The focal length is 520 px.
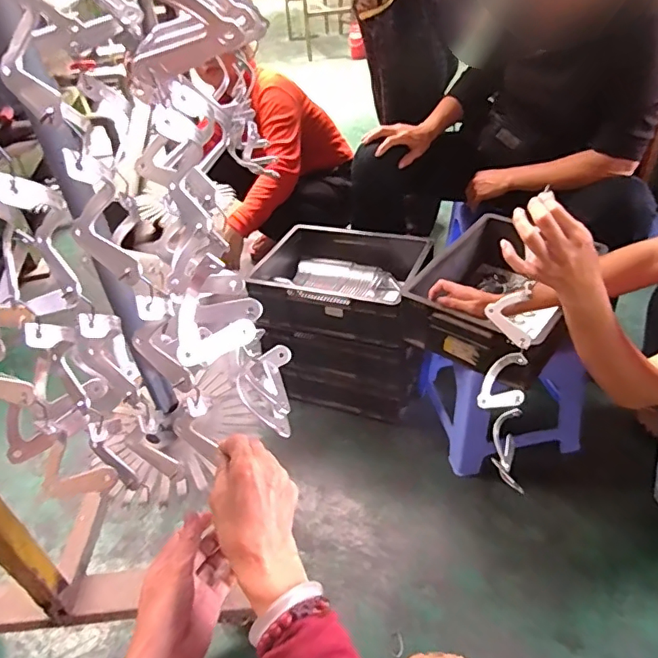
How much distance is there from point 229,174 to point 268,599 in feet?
3.526

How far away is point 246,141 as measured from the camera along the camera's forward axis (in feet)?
3.249

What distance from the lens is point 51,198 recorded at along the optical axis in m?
0.352

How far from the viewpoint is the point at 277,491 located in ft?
1.443

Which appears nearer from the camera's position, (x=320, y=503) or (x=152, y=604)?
(x=152, y=604)

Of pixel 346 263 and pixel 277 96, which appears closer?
pixel 346 263

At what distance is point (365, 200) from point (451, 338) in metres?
0.640

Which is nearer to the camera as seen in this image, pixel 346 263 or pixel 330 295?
pixel 330 295

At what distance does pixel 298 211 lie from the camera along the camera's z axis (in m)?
1.415

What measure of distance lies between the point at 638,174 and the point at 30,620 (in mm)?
1279

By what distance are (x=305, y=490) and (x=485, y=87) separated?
1006 millimetres

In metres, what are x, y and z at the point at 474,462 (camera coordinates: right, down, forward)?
(0.287, 0.261, 1.020)

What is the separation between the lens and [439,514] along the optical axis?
0.977 metres

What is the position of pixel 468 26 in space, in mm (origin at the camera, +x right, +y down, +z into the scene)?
(307, -662, 1111)

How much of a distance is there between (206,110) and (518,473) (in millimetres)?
887

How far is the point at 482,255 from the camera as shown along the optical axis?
1084mm

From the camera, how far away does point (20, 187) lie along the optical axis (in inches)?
12.83

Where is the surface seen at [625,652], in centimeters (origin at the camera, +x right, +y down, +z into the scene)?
(43.5, 47.5, 76.2)

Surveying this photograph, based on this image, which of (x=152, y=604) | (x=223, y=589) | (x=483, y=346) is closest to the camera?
(x=152, y=604)

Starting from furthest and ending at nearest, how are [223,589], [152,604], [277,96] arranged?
[277,96]
[223,589]
[152,604]

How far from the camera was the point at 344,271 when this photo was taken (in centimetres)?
117.6

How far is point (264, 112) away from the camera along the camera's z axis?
1381mm

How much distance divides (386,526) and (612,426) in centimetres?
52.3
